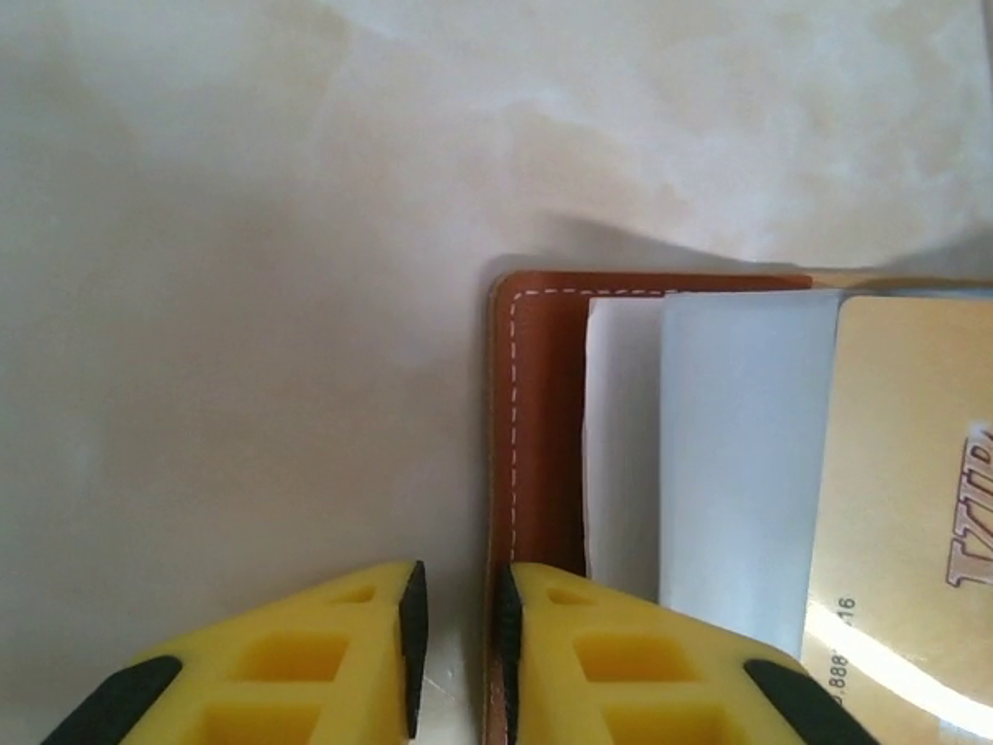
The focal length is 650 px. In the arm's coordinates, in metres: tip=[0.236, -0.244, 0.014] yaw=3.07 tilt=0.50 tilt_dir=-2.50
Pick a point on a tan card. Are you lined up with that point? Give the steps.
Tan card: at (900, 601)
Spot straight below the gripper: (455, 583)
Offset right in the image ≈ 0.087 m
Offset up in the image ≈ -0.015 m
Image right, in the arm's axes = (cos(yaw), sin(yaw)) = (cos(3.07), sin(3.07)) = (-0.997, 0.072)
Image up, in the arm's axes = (-sin(yaw), cos(yaw)) = (-0.072, -0.997)
Move = offset right × image right + offset up × image up = 0.087 × (-0.997, 0.072) + (-0.015) × (-0.072, -0.997) = (-0.086, 0.021) m
New position = tip + move = (0.236, -0.244) + (-0.086, 0.021) = (0.150, -0.223) m
Length of the move = √((-0.086)² + 0.021²) = 0.089 m
Lined up (within 0.02 m)? 0.089 ≥ 0.02, so no
